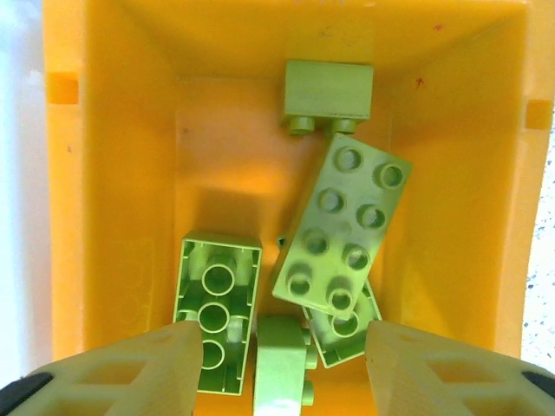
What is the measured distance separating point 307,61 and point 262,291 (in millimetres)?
100

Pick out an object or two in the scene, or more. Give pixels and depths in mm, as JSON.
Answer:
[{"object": "orange-yellow bin", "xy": [114, 174], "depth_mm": 88}, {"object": "narrow green brick", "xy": [282, 359], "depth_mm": 130}]

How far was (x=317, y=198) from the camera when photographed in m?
0.125

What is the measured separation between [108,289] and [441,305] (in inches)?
4.07

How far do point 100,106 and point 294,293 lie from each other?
88mm

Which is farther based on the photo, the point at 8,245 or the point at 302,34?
the point at 8,245

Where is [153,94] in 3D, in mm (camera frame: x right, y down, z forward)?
(-42, -39, 113)

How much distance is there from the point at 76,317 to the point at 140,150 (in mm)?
52

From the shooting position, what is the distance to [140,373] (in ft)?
0.207

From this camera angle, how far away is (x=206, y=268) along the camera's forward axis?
0.130 metres

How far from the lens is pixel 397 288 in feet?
0.486

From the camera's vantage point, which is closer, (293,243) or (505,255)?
(505,255)

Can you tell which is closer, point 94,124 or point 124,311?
point 94,124

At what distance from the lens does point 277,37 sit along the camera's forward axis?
10.1 cm

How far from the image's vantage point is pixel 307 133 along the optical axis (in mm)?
133

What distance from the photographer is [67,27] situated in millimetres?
73

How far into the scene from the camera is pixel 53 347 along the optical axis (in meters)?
0.080

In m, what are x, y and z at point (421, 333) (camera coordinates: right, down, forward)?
(0.034, 0.029, 0.080)
